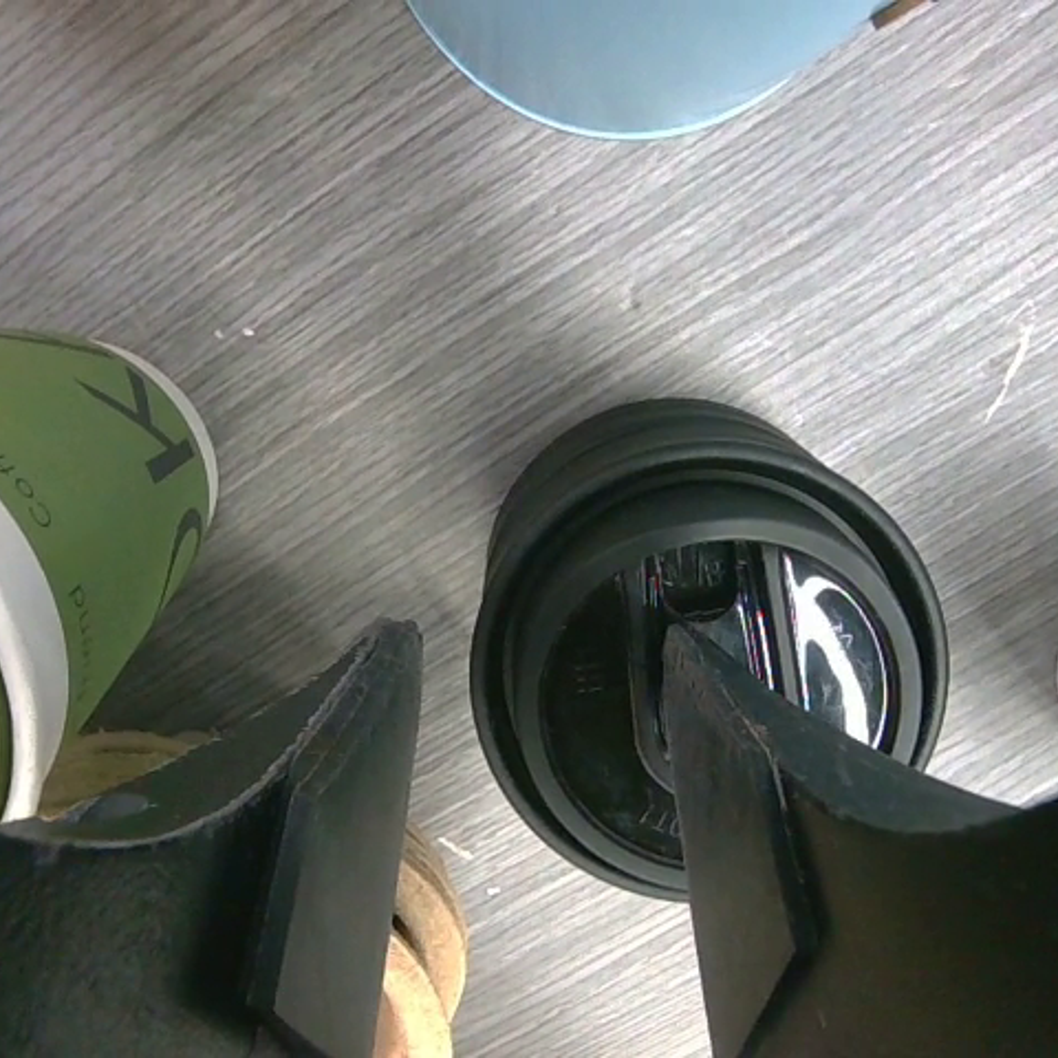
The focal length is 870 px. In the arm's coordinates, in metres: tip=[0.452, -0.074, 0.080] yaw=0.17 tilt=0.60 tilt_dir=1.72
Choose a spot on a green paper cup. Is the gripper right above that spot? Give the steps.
Green paper cup: pixel (36, 479)
Spot straight below the gripper: (540, 639)
Offset right in the picture: about -0.069 m
Offset up in the picture: about 0.033 m
Picture right, in the arm's axes = (cos(yaw), sin(yaw)) = (cos(0.17), sin(0.17)) = (0.986, 0.169)
Picture up, in the arm's axes = (-sin(yaw), cos(yaw)) = (-0.169, 0.986)
Move = offset right * picture right + offset up * picture up = -0.069 * (0.986, 0.169) + 0.033 * (-0.169, 0.986) = (-0.074, 0.021) m
Goal = tip + move = (0.452, -0.074) + (-0.074, 0.021) = (0.378, -0.053) m
Distance to move = sqrt((-0.074)^2 + 0.021^2) = 0.077 m
Lined up (within 0.02 m)? 0.077 >= 0.02, so no
